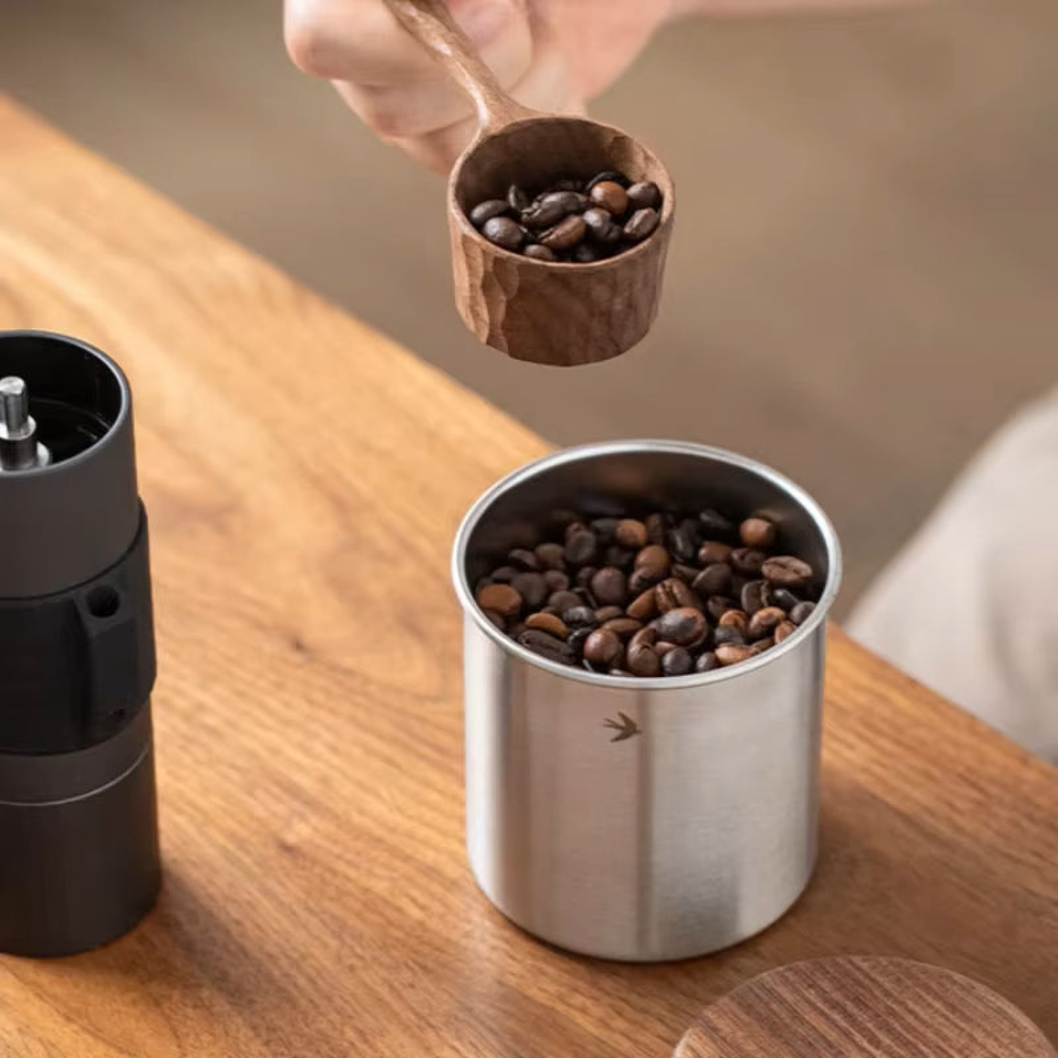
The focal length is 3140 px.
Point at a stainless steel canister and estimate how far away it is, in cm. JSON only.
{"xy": [640, 750], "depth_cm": 72.6}
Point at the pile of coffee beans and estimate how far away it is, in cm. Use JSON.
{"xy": [650, 591], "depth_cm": 75.6}
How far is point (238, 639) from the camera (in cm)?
86.3
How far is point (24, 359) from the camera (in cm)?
71.5
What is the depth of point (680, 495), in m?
0.795
